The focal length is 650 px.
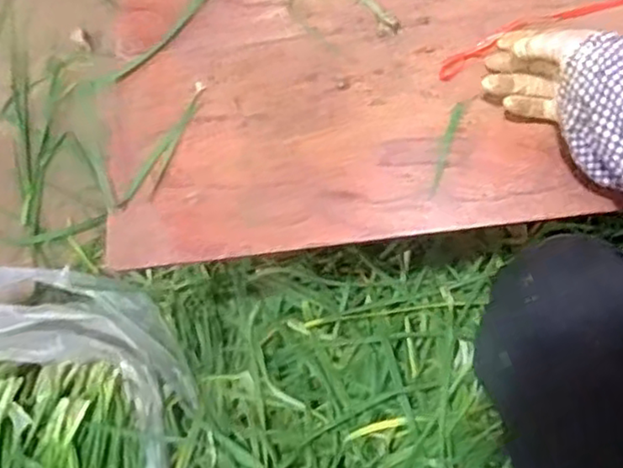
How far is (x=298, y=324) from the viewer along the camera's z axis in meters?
0.784

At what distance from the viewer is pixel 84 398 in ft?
2.684

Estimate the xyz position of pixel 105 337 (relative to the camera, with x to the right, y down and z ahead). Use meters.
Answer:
(-0.221, 0.109, 0.828)

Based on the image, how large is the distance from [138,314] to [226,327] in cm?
11.6

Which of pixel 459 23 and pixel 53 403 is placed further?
pixel 53 403

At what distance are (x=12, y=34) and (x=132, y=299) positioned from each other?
56.5 cm

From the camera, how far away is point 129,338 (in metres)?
0.826

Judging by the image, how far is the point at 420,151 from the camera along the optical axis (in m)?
0.546

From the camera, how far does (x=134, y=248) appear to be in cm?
58.6

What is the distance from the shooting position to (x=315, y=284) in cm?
79.2

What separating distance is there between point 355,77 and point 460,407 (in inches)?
13.46

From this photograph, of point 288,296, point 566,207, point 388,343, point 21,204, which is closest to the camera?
point 566,207

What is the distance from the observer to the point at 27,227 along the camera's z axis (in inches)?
43.25

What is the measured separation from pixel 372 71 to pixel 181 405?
1.517 feet

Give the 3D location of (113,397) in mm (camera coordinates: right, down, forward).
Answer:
(-207, 173, 822)

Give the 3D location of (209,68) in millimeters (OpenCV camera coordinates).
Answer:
(-89, -151, 602)

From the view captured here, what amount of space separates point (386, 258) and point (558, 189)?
0.285 metres

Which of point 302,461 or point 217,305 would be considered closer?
point 302,461

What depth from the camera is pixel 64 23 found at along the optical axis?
1.167m

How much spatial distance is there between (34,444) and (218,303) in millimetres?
226

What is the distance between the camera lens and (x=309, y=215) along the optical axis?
54.7 cm

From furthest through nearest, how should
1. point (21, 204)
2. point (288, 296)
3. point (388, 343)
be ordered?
point (21, 204) > point (288, 296) > point (388, 343)
